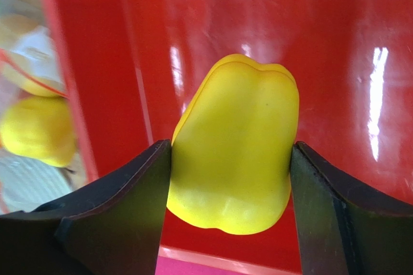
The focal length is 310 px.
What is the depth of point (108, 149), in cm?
28.4
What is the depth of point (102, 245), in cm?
7.1
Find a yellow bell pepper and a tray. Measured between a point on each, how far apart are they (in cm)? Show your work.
Yellow bell pepper: pixel (235, 145), depth ≈ 13.7 cm
Tray: pixel (98, 84), depth ≈ 27.4 cm
Difference in the image plane ≈ 12.4 cm
Depth difference = 27.4 − 13.7 = 13.7 cm
Total distance = √(difference in the image plane² + depth difference²) = √(12.4² + 13.7²) = 18.5 cm
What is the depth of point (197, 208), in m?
0.14
